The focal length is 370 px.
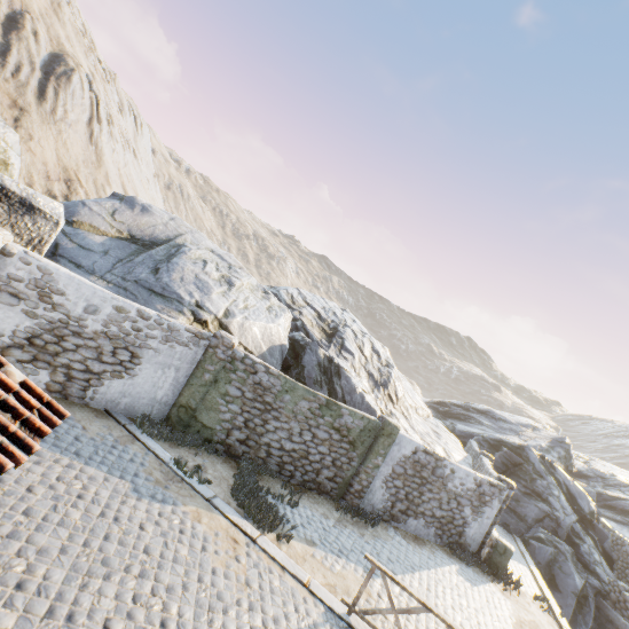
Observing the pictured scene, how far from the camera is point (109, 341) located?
9986mm

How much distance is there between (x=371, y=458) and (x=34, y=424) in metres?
11.0

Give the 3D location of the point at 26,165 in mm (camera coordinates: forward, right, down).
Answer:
(24440, -18496, -9649)

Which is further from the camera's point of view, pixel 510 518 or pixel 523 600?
pixel 510 518

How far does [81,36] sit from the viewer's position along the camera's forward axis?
39.0 m

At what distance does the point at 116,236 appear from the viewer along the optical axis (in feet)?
45.8

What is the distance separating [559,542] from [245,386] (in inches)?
754

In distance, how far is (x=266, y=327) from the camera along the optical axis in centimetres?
1442

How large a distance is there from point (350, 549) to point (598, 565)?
17627 millimetres

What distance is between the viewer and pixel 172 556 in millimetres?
6910

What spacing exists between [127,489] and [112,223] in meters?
10.1

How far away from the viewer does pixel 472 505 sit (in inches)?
542

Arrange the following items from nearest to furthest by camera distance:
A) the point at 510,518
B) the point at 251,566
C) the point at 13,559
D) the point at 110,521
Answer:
the point at 13,559, the point at 110,521, the point at 251,566, the point at 510,518

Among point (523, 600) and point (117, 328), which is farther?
point (523, 600)

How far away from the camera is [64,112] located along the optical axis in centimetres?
2973

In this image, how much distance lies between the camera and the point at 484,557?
13976 mm

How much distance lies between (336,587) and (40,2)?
4948 cm

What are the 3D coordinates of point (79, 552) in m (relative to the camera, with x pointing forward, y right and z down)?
(6.06, -3.66, 3.74)

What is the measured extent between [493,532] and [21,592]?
636 inches

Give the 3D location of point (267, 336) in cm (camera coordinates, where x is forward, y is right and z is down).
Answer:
(1451, -179, 85)

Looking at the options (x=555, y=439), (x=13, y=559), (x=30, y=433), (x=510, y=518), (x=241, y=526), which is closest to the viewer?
(x=30, y=433)

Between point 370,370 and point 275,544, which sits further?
point 370,370

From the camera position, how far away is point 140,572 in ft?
20.6
